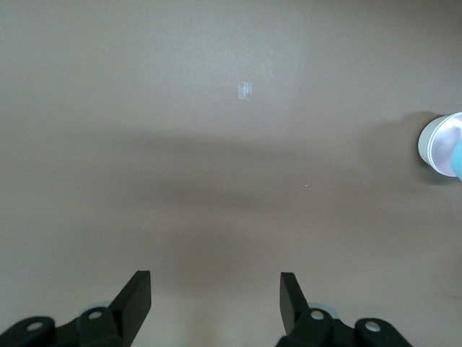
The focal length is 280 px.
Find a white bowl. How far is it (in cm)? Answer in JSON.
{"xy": [442, 135], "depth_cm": 49.7}
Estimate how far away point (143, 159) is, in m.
0.533
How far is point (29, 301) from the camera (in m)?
0.601
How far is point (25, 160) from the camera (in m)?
0.523
